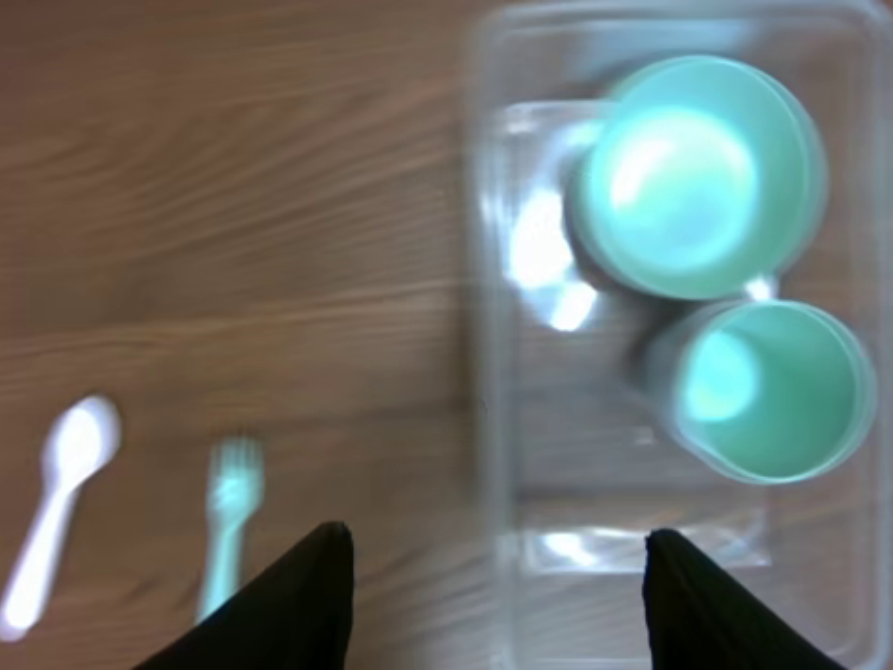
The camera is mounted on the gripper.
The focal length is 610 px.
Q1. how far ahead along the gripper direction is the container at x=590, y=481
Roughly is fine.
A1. About 9 inches

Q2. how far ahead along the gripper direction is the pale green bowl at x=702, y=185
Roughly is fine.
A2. About 11 inches

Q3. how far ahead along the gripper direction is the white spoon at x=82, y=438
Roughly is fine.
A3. About 9 inches

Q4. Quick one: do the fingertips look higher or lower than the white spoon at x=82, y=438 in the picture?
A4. Lower

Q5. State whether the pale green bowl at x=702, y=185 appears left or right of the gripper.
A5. Right

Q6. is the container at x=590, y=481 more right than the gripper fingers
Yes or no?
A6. Yes

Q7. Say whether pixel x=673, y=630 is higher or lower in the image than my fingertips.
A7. Lower

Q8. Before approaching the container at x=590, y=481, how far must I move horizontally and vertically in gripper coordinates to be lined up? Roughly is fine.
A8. 2 inches right and 7 inches down

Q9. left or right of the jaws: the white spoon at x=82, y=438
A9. Left

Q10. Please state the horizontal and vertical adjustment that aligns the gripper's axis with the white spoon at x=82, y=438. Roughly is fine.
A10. 10 inches left and 6 inches down

